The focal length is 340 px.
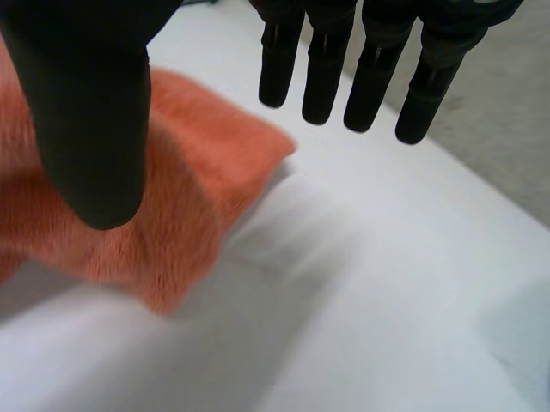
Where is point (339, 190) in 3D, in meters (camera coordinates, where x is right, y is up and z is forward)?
(0.069, 0.013, 0.352)

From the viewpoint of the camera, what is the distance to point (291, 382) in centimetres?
19.4

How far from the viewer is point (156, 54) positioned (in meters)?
0.413

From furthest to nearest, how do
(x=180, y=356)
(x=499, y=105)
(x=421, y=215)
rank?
(x=499, y=105), (x=421, y=215), (x=180, y=356)

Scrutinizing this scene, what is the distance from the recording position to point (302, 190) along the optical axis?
1.062 feet

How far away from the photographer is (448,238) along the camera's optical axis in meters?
0.377

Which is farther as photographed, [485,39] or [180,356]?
[485,39]

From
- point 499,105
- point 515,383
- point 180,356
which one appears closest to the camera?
point 180,356

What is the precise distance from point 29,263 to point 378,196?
1.052 feet

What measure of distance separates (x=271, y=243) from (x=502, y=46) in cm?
50.7

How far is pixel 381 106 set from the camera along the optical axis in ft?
2.051

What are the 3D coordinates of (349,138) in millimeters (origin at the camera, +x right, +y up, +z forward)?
(105, 88, 460)

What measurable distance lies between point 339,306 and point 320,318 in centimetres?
2.2

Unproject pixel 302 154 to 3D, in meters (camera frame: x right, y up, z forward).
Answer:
(0.033, 0.054, 0.372)

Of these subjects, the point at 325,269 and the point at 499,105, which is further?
the point at 499,105

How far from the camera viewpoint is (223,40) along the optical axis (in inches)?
20.70

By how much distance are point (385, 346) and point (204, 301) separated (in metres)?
0.132

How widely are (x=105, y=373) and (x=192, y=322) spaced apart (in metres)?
0.050

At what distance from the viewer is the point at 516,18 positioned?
49.1cm

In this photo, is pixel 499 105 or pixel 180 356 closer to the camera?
pixel 180 356

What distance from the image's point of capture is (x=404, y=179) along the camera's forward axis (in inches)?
17.29

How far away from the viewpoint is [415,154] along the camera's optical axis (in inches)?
20.89

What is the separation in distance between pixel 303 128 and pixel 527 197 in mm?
409
